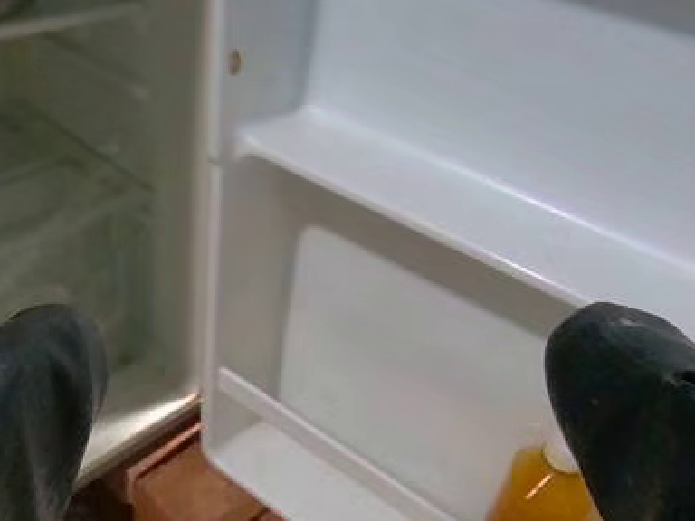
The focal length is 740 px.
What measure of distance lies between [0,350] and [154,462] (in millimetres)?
787

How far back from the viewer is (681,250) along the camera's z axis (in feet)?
1.33

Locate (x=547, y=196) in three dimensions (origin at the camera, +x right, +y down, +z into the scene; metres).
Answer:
(0.114, -0.036, 0.434)

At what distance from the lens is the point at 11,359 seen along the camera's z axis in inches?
2.91

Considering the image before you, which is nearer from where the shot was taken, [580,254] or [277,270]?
[580,254]

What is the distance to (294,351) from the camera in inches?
24.08

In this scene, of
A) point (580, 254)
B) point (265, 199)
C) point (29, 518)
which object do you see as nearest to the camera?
point (29, 518)

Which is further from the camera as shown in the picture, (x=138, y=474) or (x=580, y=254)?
(x=138, y=474)

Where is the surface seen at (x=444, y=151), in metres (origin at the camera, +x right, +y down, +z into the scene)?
(0.058, -0.066, 0.459)

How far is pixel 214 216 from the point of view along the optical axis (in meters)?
0.50

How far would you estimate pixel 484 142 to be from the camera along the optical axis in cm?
44.4

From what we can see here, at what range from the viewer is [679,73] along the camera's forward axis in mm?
376

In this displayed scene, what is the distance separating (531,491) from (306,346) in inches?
8.23

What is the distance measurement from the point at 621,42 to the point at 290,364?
362mm

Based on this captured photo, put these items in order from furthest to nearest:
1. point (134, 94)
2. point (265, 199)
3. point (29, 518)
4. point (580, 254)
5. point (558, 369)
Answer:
point (134, 94) > point (265, 199) > point (580, 254) > point (558, 369) > point (29, 518)

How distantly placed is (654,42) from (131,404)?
2.123 ft

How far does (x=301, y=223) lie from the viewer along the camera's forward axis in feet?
1.76

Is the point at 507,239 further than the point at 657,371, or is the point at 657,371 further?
the point at 507,239

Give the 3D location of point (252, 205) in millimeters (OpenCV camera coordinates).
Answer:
(-67, -38, 511)

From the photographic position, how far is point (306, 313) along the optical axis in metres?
0.57

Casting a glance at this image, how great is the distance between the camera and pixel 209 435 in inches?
25.71

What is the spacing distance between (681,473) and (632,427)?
10mm

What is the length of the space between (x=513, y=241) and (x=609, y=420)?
0.33 m
